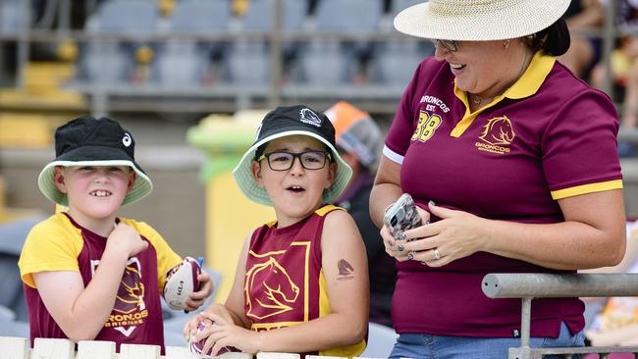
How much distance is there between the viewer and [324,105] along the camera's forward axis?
1637 cm

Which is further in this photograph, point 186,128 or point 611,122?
point 186,128

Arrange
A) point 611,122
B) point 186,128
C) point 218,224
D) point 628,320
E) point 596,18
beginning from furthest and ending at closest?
point 186,128 → point 596,18 → point 218,224 → point 628,320 → point 611,122

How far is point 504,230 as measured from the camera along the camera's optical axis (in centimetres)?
470

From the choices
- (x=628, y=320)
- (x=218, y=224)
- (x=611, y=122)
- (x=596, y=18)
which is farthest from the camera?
(x=596, y=18)

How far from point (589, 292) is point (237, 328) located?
91 centimetres

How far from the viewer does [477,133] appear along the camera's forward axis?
4992 millimetres

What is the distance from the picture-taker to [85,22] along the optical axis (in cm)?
2177

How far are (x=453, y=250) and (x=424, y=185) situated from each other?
20.0 inches

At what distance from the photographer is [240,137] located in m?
11.9

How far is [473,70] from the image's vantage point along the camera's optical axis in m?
5.05

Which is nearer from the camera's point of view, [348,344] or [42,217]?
[348,344]

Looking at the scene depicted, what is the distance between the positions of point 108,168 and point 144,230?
355mm

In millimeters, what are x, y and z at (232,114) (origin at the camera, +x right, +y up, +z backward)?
(-694, 521, -17203)

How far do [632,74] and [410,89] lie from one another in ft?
29.2

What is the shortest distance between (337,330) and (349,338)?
0.22 feet

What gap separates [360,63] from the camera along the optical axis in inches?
711

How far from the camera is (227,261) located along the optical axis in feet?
39.5

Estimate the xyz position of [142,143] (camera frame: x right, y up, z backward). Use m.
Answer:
(-1.45, 0.29, -17.73)

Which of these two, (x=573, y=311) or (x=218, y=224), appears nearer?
(x=573, y=311)

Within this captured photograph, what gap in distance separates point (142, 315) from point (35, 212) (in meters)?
10.3

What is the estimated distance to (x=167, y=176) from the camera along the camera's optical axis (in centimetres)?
1520

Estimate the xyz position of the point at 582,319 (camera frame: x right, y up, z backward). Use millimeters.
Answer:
(633, -336, -5172)
